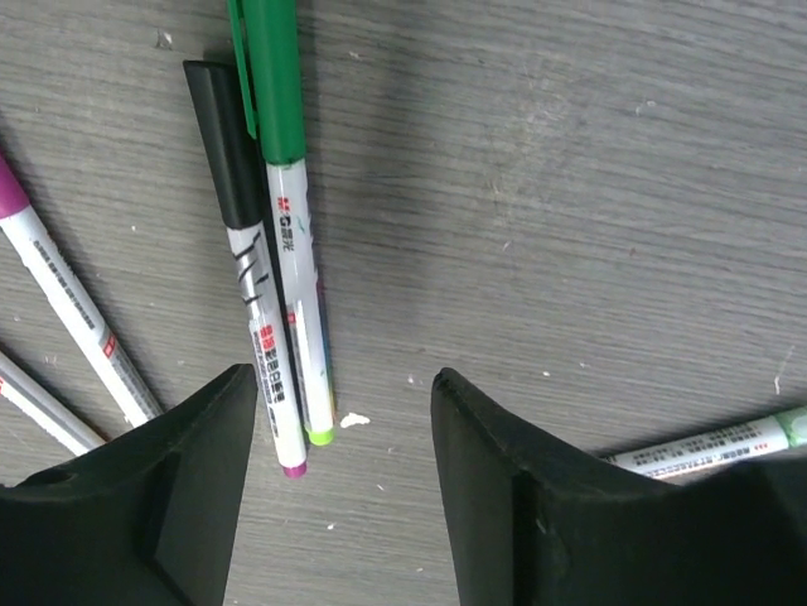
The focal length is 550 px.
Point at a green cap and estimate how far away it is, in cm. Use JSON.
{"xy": [272, 25], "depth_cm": 11.7}
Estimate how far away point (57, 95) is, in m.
0.14
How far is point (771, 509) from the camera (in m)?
0.03
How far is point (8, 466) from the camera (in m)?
0.21
